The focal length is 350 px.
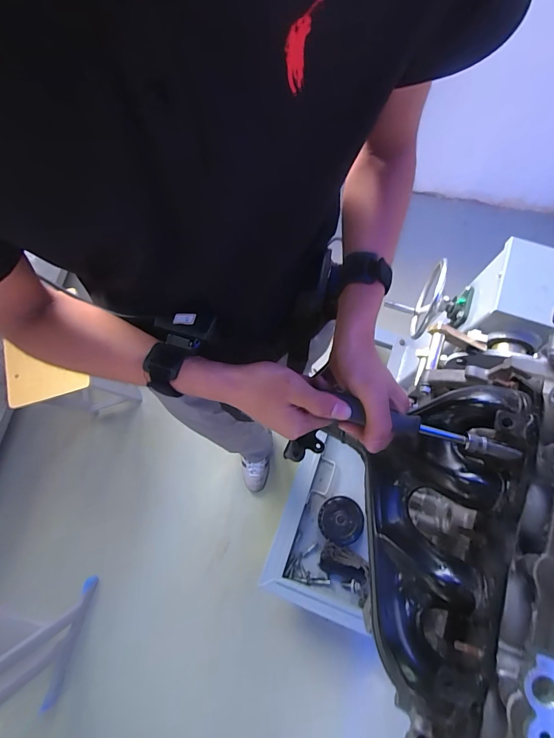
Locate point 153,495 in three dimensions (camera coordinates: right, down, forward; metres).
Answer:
(-0.488, 0.502, 1.441)

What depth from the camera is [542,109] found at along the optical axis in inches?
48.72

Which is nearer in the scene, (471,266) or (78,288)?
(78,288)

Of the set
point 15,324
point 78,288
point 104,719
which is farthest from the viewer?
point 104,719

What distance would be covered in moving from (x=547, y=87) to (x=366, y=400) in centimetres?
165.0

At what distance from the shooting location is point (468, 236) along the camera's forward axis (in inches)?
57.11

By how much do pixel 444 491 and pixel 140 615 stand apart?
56.22 inches

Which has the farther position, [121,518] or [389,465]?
[121,518]

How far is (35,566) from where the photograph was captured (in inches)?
47.21

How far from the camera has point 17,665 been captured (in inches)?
39.29

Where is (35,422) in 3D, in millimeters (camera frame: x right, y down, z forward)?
(-927, 204, 1404)

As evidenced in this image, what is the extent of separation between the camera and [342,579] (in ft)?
3.54

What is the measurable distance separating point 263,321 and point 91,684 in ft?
4.83

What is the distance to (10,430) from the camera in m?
1.39

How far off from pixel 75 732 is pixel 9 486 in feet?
2.65

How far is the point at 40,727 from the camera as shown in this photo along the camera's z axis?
44.63 inches

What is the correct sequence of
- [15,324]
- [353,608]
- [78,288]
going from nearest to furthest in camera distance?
[15,324] → [78,288] → [353,608]

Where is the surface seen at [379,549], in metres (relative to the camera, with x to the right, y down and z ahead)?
(0.102, 0.175, 0.341)

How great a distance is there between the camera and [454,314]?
2.402 feet

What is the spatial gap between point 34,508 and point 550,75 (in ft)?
7.82

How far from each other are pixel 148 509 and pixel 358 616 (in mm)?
856

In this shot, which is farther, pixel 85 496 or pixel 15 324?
pixel 85 496

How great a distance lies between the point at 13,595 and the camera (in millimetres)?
1171
